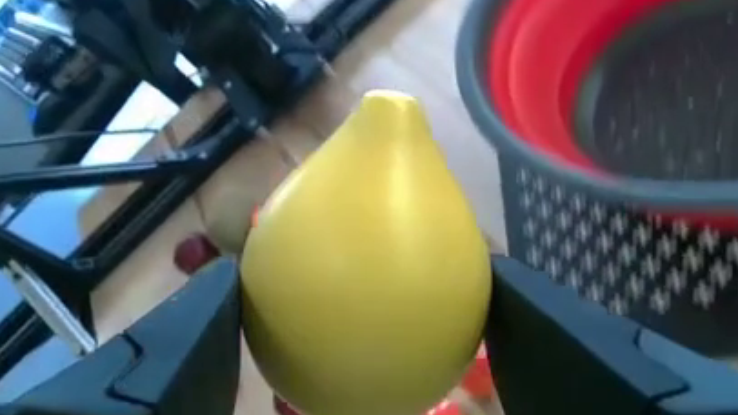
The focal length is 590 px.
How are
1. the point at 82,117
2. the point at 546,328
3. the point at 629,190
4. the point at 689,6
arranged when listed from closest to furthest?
the point at 546,328
the point at 629,190
the point at 689,6
the point at 82,117

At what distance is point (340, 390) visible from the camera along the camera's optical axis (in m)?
0.092

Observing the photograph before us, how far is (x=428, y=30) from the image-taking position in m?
0.639

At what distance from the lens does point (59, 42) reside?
98.4 centimetres

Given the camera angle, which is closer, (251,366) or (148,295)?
(251,366)

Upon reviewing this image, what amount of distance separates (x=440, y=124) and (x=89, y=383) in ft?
1.704

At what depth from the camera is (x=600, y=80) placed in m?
0.318

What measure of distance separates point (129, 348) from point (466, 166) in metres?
0.470

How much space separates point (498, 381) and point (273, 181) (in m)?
0.568

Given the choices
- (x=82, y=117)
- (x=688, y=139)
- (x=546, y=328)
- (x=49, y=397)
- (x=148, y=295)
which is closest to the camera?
(x=49, y=397)

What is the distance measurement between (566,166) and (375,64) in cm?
47.1

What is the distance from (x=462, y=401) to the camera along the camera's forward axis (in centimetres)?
42.1

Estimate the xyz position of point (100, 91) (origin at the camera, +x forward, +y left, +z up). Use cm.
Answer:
(88.0, 42.0, 18.0)

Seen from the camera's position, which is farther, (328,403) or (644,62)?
(644,62)

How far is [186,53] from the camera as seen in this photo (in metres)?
0.632

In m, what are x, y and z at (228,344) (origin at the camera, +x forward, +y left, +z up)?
(0.087, 0.021, -0.020)

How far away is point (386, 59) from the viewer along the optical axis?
2.139 ft

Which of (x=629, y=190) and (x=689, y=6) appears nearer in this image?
(x=629, y=190)

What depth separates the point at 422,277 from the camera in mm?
88

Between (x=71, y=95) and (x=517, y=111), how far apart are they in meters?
0.829

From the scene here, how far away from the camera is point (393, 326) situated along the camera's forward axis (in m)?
0.088

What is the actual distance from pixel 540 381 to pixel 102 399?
0.187 ft

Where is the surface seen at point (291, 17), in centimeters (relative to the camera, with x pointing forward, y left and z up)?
(80.0, 10.8, 26.3)
